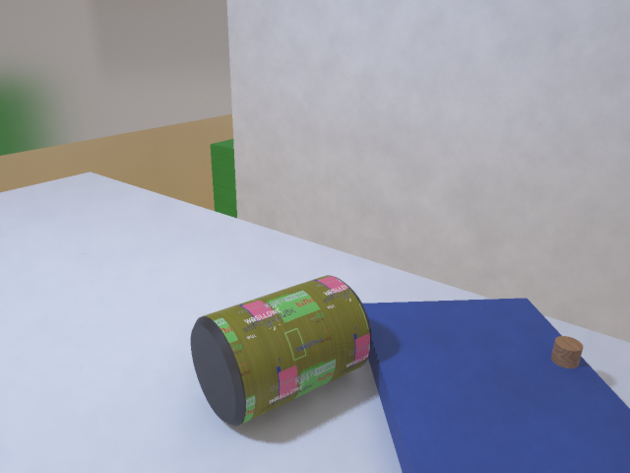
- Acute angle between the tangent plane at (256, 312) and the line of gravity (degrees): 84
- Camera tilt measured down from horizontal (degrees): 23
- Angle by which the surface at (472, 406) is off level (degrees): 0
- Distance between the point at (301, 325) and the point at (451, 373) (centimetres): 11
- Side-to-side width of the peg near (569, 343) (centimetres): 2
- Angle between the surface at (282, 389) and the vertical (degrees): 5
